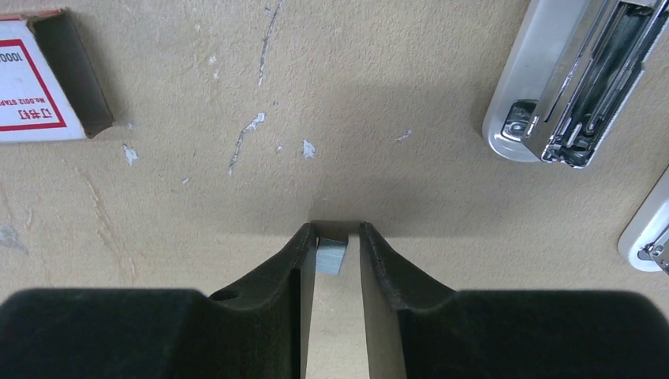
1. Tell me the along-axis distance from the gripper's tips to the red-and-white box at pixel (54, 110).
In the pointing direction, the distance still to close between the jaws and the red-and-white box at pixel (54, 110) is 8 millimetres.
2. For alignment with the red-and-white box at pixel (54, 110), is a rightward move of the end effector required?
No.
